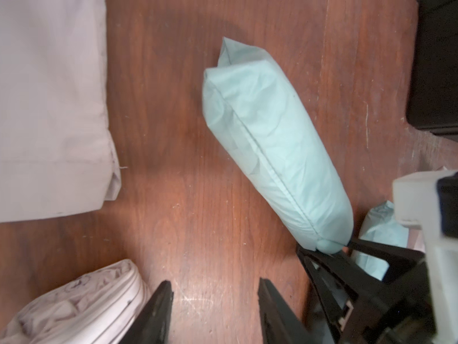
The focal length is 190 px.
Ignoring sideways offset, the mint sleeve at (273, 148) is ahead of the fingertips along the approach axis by 6 cm.
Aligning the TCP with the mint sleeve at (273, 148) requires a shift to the right.
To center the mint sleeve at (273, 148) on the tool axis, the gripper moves 4 cm right and 5 cm up.
